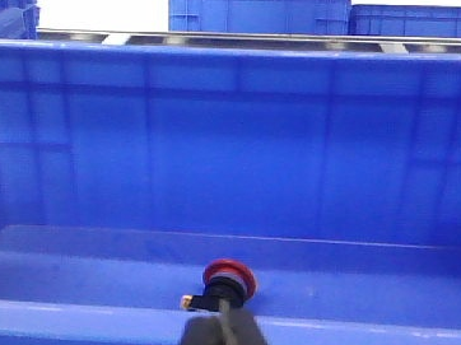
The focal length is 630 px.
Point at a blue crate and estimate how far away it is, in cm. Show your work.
Position in the image: (254, 7)
Endpoints: (169, 5), (349, 9)
Size in the image = sqrt((349 - 169)^2 + (9 - 5)^2) = 180 px
True size ≈ 42.1 cm
Distance from the camera = focal length * true size / size in the image = 630 * 42.1 / 180 = 147.3 cm
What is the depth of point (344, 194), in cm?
50.5
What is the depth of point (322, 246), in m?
0.520
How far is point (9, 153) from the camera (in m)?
0.513
